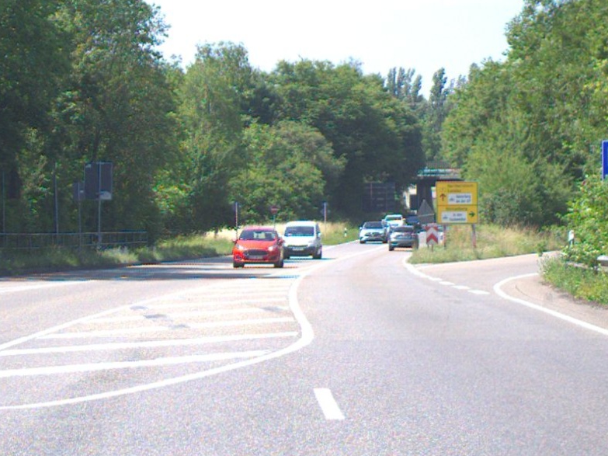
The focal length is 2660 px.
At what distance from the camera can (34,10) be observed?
78168mm

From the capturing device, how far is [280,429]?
57.1 feet

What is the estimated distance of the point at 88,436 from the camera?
16.9 m

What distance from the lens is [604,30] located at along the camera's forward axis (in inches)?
2475

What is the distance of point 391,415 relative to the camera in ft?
61.1

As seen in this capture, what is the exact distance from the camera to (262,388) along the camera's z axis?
2121 centimetres

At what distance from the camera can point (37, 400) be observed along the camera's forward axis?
1979cm
